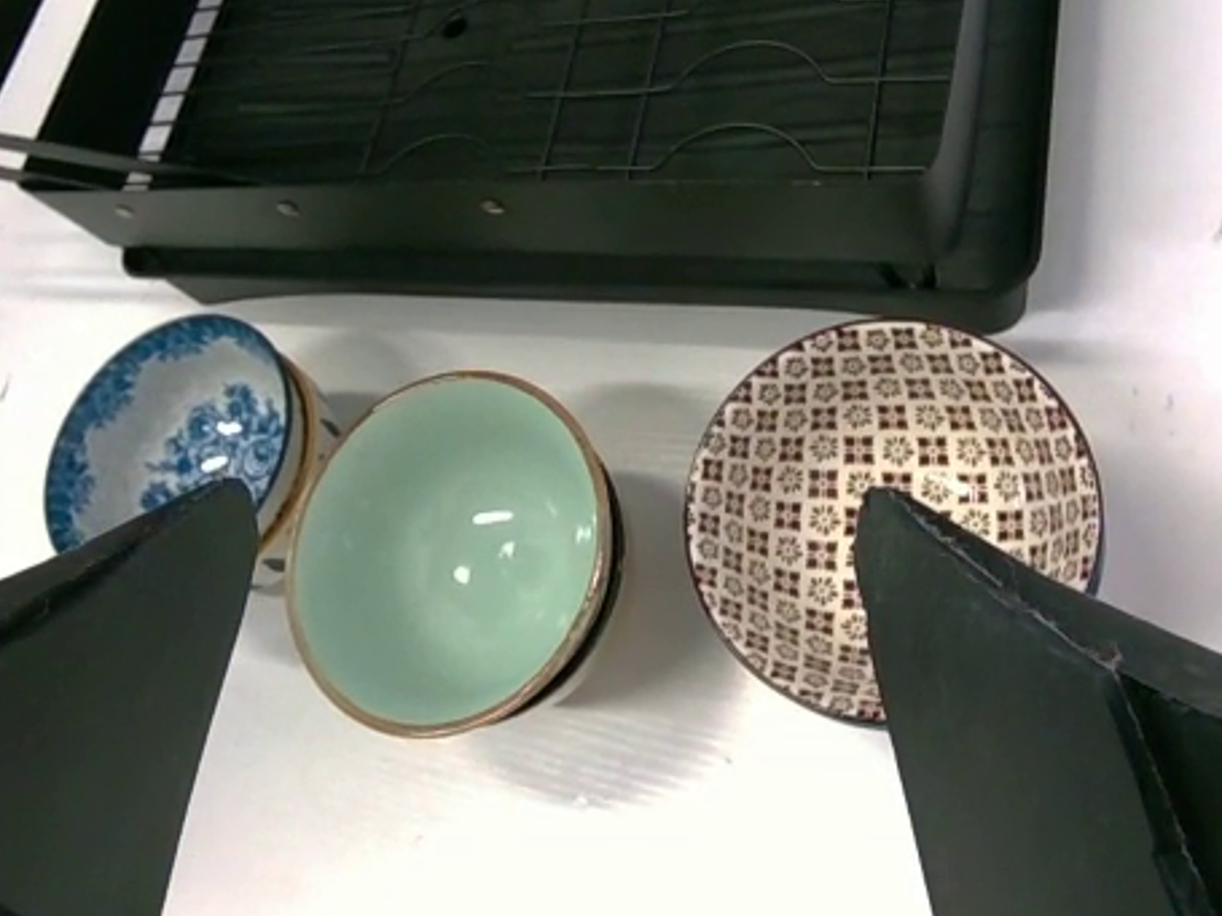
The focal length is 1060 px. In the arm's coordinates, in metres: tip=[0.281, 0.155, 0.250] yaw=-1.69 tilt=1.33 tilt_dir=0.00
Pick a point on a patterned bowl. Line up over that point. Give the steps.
Patterned bowl: at (919, 409)
Where the gripper would land: (826, 683)
Gap right in the picture ≈ 0.031 m
Gap up in the picture ≈ 0.087 m
Picture right, in the arm's axes = (cos(yaw), sin(yaw)) = (cos(-1.69), sin(-1.69)) = (-0.119, -0.993)
Picture up, in the arm's axes = (-sin(yaw), cos(yaw)) = (0.993, -0.119)
Move = gap right × picture right + gap up × picture up = 0.031 × (-0.119, -0.993) + 0.087 × (0.993, -0.119) = (0.083, -0.041) m
Target = tip + move = (0.281, 0.155) + (0.083, -0.041) = (0.364, 0.114) m
Distance to move = √(0.083² + (-0.041)²) = 0.093 m
Lined up before moving (within 0.02 m)? 0.093 ≥ 0.02, so no
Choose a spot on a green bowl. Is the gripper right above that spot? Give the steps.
Green bowl: at (452, 557)
Where the gripper would land: (826, 683)
Gap right in the picture ≈ -0.140 m
Gap up in the picture ≈ 0.057 m
Picture right, in the arm's axes = (cos(yaw), sin(yaw)) = (cos(-1.69), sin(-1.69)) = (-0.119, -0.993)
Picture up, in the arm's axes = (-sin(yaw), cos(yaw)) = (0.993, -0.119)
Move = gap right × picture right + gap up × picture up = -0.140 × (-0.119, -0.993) + 0.057 × (0.993, -0.119) = (0.073, 0.132) m
Target = tip + move = (0.281, 0.155) + (0.073, 0.132) = (0.354, 0.287) m
Distance to move = √(0.073² + 0.132²) = 0.151 m
Lined up (within 0.02 m)? 0.151 ≥ 0.02, so no
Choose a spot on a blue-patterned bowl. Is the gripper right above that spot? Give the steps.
Blue-patterned bowl: at (197, 404)
Where the gripper would land: (826, 683)
Gap right in the picture ≈ -0.275 m
Gap up in the picture ≈ 0.138 m
Picture right, in the arm's axes = (cos(yaw), sin(yaw)) = (cos(-1.69), sin(-1.69)) = (-0.119, -0.993)
Picture up, in the arm's axes = (-sin(yaw), cos(yaw)) = (0.993, -0.119)
Move = gap right × picture right + gap up × picture up = -0.275 × (-0.119, -0.993) + 0.138 × (0.993, -0.119) = (0.170, 0.257) m
Target = tip + move = (0.281, 0.155) + (0.170, 0.257) = (0.451, 0.412) m
Distance to move = √(0.170² + 0.257²) = 0.308 m
Lined up (within 0.02 m)? 0.308 ≥ 0.02, so no
